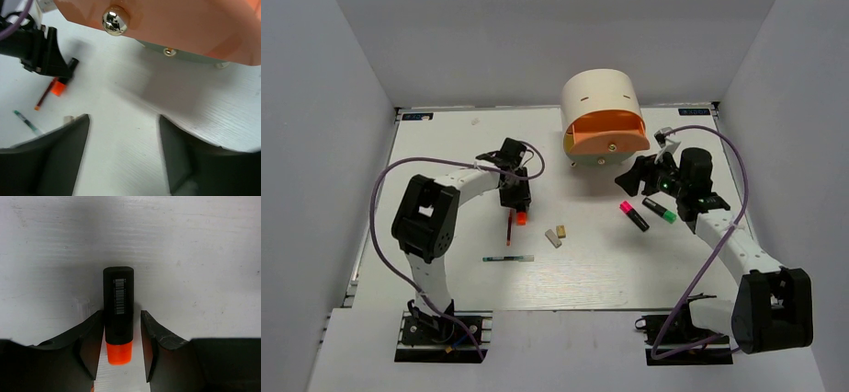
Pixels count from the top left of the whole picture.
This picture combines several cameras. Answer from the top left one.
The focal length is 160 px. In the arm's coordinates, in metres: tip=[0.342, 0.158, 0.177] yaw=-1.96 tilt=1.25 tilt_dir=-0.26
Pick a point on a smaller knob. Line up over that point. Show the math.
Smaller knob: pixel (168, 51)
Where the gripper would land: (157, 137)
Error right in the picture ≈ 0.038 m
Error up in the picture ≈ 0.129 m
Picture right, in the arm's axes = (cos(yaw), sin(yaw)) = (cos(-1.96), sin(-1.96)) = (-0.379, -0.925)
Picture up, in the arm's axes = (-sin(yaw), cos(yaw)) = (0.925, -0.379)
Move = error right × picture right + error up × picture up = 0.038 × (-0.379, -0.925) + 0.129 × (0.925, -0.379) = (0.105, -0.084) m
Goal = tip + move = (0.342, 0.158) + (0.105, -0.084) = (0.447, 0.074) m
Distance to move = √(0.105² + (-0.084)²) = 0.134 m
Lined up already (within 0.02 m)? 0.134 ≥ 0.02, so no
